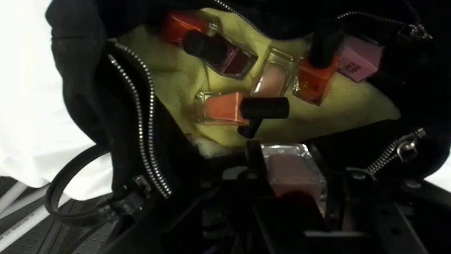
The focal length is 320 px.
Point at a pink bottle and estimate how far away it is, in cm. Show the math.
Location: (359, 52)
Opposite edges: (351, 78), (364, 40)
Apparent size = sqrt((364 - 351)**2 + (78 - 40)**2) = 40 px
Real size ~ 3.1 cm
Depth = focal length * real size / apparent size = 320 * 3.1 / 40 = 24.8 cm
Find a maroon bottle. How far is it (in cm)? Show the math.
Location: (228, 57)
Opposite edges: (211, 68), (225, 36)
Apparent size = sqrt((225 - 211)**2 + (68 - 36)**2) = 35 px
Real size ~ 2.6 cm
Depth = focal length * real size / apparent size = 320 * 2.6 / 35 = 23.8 cm
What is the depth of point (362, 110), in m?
0.278
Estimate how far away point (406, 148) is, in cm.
20.9
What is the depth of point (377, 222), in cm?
9.3
